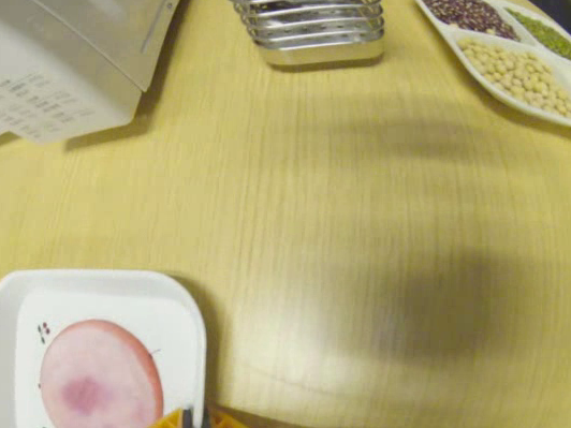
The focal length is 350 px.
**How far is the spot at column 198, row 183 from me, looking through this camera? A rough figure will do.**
About 15cm.

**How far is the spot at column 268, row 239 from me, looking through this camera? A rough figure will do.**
About 14cm.

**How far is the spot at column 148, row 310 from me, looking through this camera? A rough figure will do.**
About 13cm.

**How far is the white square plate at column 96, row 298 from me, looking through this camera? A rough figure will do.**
About 14cm.

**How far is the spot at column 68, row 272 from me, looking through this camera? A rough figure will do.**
About 13cm.

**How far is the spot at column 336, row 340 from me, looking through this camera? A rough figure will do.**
About 12cm.

